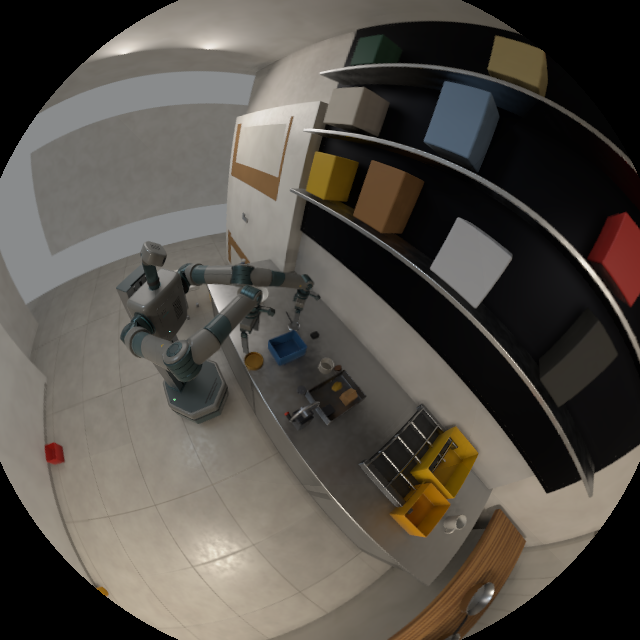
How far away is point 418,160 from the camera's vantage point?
0.650 meters

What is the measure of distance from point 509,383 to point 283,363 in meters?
1.143

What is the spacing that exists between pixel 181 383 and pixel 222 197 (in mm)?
5601

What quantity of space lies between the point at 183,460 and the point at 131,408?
0.742 meters

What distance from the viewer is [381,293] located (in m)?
1.105

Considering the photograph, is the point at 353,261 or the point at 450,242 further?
the point at 353,261

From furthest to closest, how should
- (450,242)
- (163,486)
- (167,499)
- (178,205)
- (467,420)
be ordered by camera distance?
(178,205) > (163,486) > (167,499) > (467,420) > (450,242)

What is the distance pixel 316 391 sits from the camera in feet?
3.520

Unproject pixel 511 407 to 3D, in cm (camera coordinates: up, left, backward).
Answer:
(-40.0, -87.5, -62.0)

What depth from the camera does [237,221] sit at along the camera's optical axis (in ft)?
7.570

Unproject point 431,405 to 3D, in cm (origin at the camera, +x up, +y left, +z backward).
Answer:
(-50.3, -65.6, -105.2)

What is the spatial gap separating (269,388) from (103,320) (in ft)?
9.035

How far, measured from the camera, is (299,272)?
1.743m

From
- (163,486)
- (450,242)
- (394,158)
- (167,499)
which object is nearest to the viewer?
(450,242)

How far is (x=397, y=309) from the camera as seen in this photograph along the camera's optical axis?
105.1 cm

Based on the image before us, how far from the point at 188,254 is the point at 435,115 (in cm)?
381.5

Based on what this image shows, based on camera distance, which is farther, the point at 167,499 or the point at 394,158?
the point at 167,499

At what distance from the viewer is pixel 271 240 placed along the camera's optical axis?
5.683 feet

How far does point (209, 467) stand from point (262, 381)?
1083 millimetres

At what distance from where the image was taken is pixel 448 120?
1.229 ft

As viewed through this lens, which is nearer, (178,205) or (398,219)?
(398,219)

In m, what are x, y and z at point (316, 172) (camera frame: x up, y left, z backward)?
(0.789, 0.019, -0.937)

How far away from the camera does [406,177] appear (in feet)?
2.029
